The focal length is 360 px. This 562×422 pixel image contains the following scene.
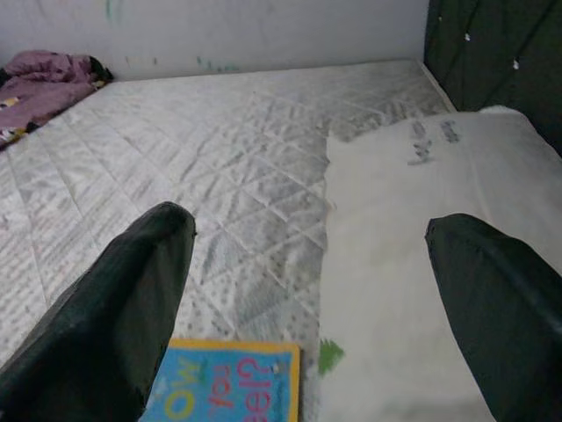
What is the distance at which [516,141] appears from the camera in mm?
472

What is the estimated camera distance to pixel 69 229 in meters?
0.70

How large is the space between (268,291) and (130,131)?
764 millimetres

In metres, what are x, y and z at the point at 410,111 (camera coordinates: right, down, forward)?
(0.343, -0.256, 0.953)

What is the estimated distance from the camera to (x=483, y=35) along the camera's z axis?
2.464 feet

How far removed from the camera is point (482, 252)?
0.256ft

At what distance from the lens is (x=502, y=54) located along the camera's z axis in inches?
26.34

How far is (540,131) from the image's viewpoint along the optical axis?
21.77 inches

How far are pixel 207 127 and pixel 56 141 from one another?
1.536ft

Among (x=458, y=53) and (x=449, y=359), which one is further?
(x=458, y=53)

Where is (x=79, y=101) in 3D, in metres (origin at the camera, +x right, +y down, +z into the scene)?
(-0.760, -0.398, 1.340)

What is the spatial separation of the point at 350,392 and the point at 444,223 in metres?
0.25

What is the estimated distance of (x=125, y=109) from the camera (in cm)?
121.9

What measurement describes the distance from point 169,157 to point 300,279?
0.52m

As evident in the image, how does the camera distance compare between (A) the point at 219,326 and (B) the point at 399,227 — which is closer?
(B) the point at 399,227

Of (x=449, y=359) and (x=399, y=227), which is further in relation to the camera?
(x=399, y=227)

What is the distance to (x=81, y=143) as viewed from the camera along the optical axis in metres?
1.03
